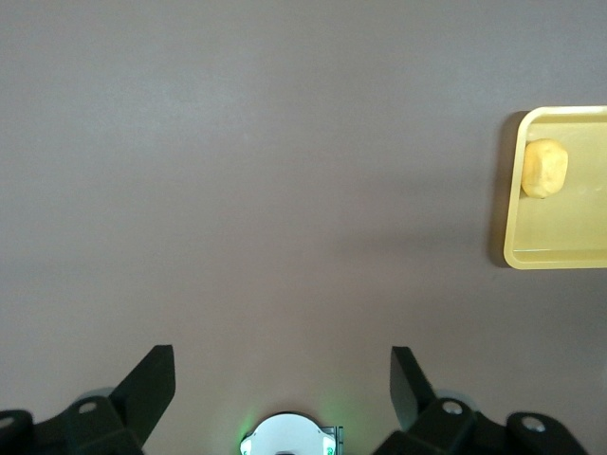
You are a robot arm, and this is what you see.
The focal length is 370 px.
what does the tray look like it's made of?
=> It looks like it's made of plastic.
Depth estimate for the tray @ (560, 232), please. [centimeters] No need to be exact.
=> about 61 cm
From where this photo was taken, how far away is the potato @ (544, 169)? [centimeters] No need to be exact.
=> about 55 cm
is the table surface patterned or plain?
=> plain, no pattern
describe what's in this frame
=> A yellow tray holding a pale yellow, potato-like lump sits at the right of a plain greyish surface, with two black gripper fingers and a white rounded device with green lights along the bottom edge.
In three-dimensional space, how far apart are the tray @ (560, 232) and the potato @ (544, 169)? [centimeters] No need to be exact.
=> about 13 cm
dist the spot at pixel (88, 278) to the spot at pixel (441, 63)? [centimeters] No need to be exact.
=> about 67 cm
